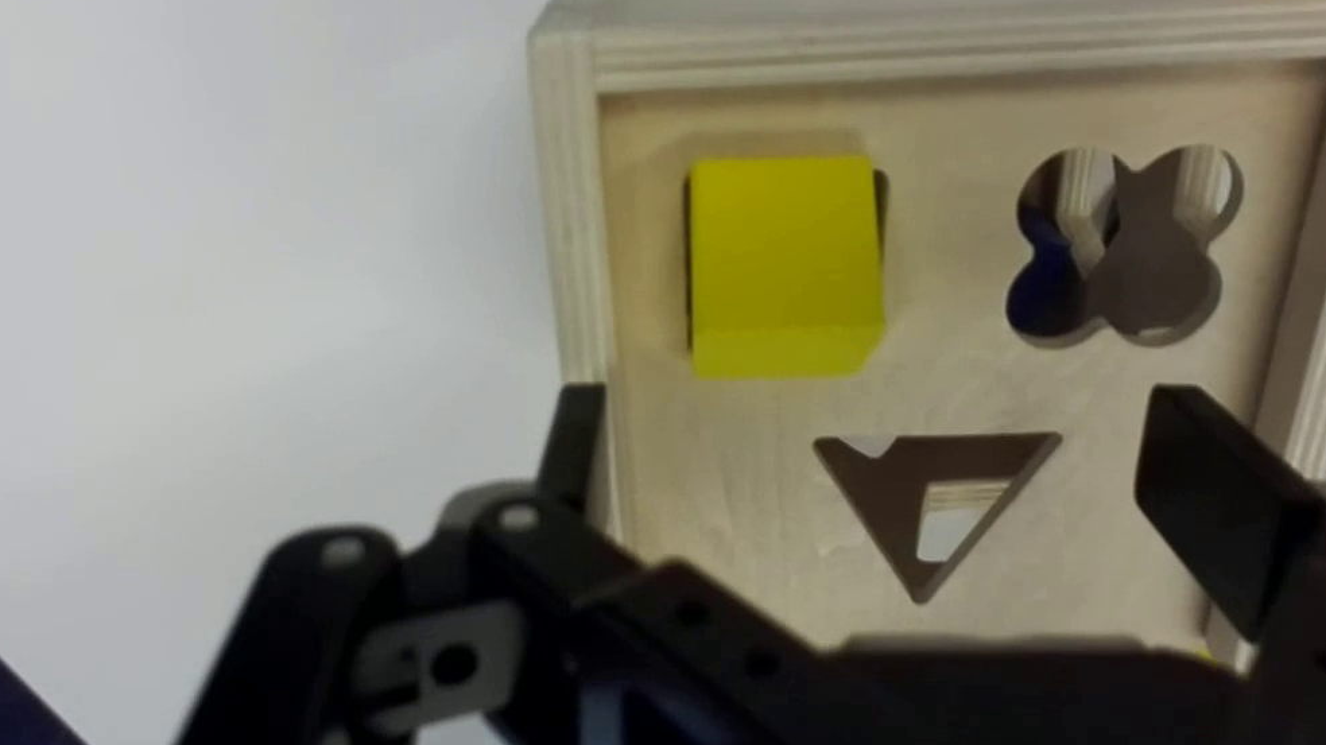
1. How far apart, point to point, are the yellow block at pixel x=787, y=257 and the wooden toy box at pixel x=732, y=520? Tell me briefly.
Roughly 0.063 metres.
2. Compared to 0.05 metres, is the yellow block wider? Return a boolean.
False
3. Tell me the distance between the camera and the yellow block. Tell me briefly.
Maybe 0.159 metres.
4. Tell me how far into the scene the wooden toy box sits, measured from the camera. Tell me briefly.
Estimated at 0.196 metres.
